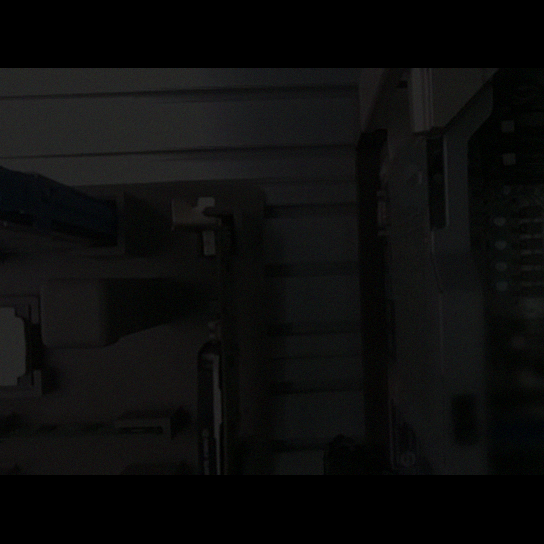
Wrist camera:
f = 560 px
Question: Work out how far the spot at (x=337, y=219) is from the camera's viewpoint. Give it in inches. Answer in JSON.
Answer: {"estimate_in": 14.8}

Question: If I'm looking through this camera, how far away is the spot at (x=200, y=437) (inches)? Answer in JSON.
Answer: {"estimate_in": 11.9}

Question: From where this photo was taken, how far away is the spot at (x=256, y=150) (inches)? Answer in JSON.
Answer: {"estimate_in": 15.0}

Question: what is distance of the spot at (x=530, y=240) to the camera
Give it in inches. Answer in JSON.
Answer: {"estimate_in": 13.6}

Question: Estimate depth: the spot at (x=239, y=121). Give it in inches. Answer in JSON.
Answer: {"estimate_in": 15.1}

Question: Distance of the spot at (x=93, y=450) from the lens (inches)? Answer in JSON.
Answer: {"estimate_in": 14.9}

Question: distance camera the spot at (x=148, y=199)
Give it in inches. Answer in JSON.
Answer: {"estimate_in": 15.0}

